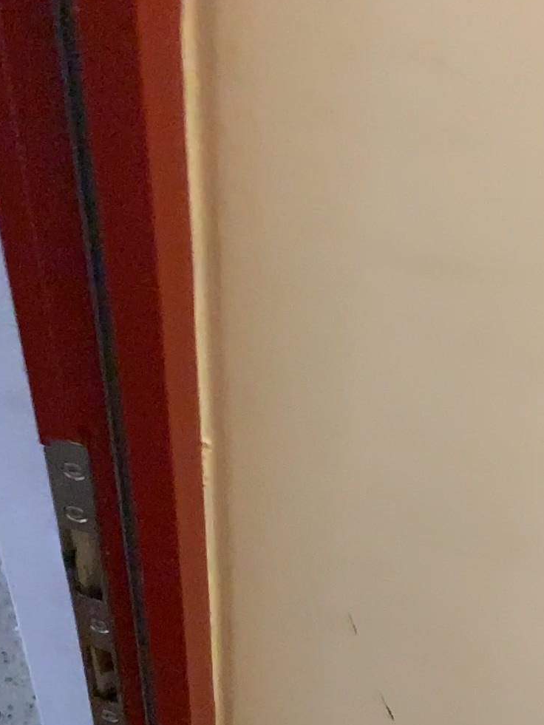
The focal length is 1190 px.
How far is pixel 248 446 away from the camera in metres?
0.42

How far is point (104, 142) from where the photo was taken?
32cm

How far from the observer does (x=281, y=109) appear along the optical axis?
0.32 metres

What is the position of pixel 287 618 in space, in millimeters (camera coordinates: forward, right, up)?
(485, 6, -106)

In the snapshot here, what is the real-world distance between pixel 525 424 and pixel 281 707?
8.9 inches

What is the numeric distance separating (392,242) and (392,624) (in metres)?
0.19

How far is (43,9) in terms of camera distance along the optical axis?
309mm

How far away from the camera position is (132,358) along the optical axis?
1.20 ft

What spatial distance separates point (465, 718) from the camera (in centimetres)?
49

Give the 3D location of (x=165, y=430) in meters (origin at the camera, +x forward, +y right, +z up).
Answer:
(0.39, -0.03, -0.02)

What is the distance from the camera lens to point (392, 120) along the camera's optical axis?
0.32 meters

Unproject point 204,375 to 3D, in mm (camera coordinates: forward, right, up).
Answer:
(403, -23, -4)

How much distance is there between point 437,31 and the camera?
0.30m

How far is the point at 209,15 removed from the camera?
0.32 m
